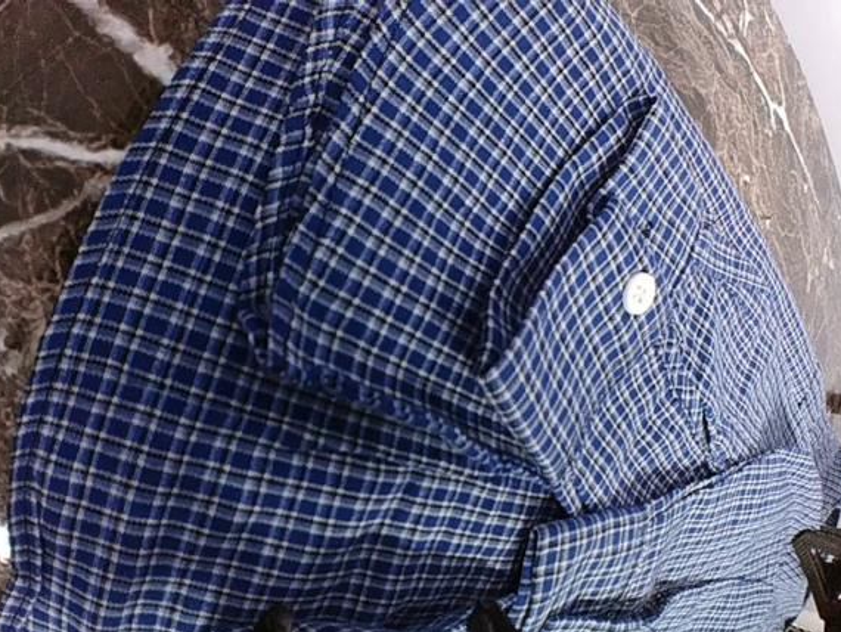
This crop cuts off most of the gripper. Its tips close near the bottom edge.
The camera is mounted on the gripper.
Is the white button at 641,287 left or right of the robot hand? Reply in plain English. I'm going with right.
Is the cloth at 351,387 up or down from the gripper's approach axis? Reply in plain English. It's up in the gripper's frame.
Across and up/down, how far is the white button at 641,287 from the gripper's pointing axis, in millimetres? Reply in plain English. Shift 75 mm right and 52 mm up.
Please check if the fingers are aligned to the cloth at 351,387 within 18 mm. No
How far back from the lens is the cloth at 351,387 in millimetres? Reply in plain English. It's about 98 mm away.
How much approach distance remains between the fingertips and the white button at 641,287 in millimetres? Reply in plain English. It's 65 mm.
